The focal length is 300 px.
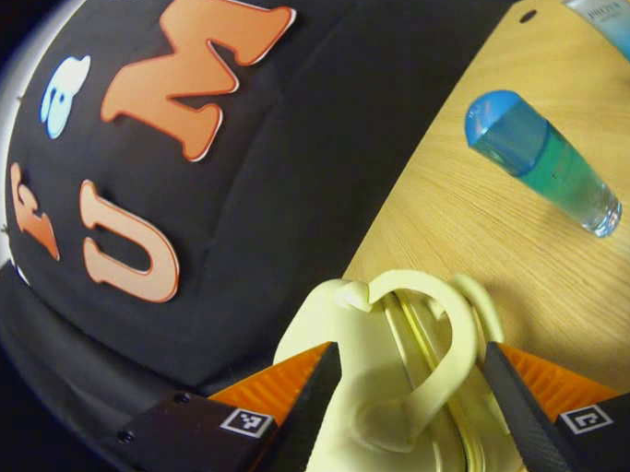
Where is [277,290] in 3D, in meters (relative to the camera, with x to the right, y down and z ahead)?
(-0.101, 0.154, 0.734)

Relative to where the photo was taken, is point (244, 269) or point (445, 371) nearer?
point (445, 371)

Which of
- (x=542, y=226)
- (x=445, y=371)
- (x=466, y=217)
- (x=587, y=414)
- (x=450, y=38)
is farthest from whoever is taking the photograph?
(x=450, y=38)

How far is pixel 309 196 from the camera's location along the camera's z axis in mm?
628

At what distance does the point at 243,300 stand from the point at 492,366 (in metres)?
0.69

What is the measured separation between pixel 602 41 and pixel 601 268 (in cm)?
38.3

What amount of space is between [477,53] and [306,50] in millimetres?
394

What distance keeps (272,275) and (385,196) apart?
1.115 ft

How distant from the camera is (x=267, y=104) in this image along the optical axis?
1.728ft

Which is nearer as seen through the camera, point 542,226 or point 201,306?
point 542,226

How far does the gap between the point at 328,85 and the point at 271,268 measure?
47.3 centimetres

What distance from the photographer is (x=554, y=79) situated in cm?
26.1

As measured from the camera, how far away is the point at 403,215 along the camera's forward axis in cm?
55.2

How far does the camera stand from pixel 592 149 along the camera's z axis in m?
0.19

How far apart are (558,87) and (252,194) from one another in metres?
0.59

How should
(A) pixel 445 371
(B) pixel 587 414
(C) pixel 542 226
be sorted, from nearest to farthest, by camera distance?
(B) pixel 587 414, (A) pixel 445 371, (C) pixel 542 226

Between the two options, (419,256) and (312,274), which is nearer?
(419,256)

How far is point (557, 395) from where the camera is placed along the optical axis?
6.4cm

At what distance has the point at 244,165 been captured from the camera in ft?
1.90

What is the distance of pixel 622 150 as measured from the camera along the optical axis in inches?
6.04

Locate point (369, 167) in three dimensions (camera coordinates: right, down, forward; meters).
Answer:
(0.112, -0.167, 0.609)

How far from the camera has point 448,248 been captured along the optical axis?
38.2cm

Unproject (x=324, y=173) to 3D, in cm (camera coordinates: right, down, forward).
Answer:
(1.5, -14.6, 60.7)
